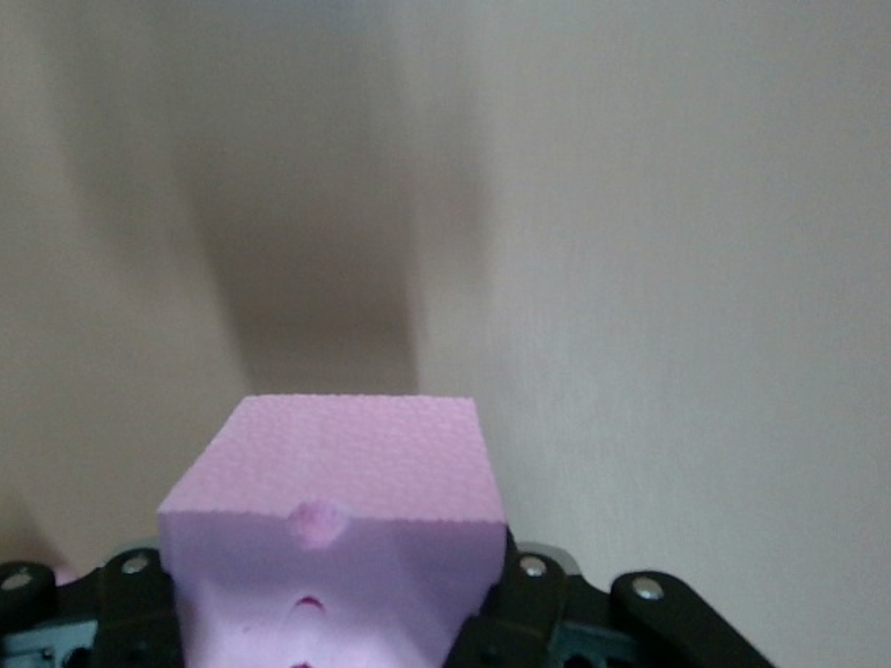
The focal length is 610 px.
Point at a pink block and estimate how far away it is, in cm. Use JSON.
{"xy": [332, 534], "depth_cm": 11.6}
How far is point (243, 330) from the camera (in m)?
0.229
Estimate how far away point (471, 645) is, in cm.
8.6
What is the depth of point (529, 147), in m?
0.206
